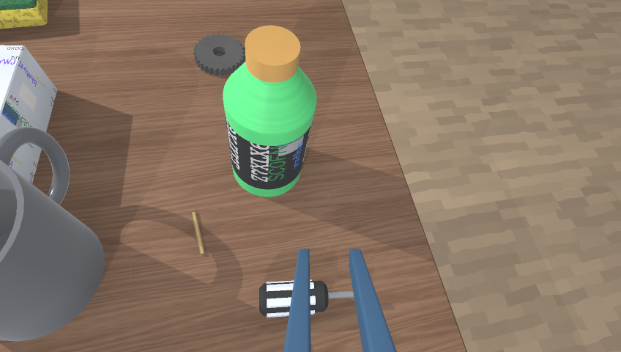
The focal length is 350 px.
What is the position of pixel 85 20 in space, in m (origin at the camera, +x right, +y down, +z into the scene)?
(-0.230, -0.159, 0.360)

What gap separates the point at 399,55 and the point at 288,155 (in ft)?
4.786

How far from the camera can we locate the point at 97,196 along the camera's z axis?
0.917 feet

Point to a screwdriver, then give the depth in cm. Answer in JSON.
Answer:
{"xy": [282, 293], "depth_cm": 24.3}

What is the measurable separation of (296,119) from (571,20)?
88.74 inches

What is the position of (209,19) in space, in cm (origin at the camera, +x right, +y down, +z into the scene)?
(-11.0, -17.0, 38.4)

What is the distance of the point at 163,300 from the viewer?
251mm

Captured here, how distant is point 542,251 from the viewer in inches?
47.35

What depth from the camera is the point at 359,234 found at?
29.4cm

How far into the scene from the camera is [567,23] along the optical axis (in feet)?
5.965

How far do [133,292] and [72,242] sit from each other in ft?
0.198

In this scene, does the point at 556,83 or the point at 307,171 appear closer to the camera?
the point at 307,171

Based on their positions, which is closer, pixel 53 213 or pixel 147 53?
pixel 53 213

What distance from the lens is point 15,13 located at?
33.1 cm

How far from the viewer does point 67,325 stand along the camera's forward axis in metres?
0.237

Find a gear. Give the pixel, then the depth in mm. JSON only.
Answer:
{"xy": [219, 62], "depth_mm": 346}

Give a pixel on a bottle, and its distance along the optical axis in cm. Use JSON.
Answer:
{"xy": [269, 113], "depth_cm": 20.8}

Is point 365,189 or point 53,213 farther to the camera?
point 365,189

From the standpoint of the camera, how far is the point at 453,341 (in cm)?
26.4

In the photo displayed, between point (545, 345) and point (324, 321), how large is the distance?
113.6 cm
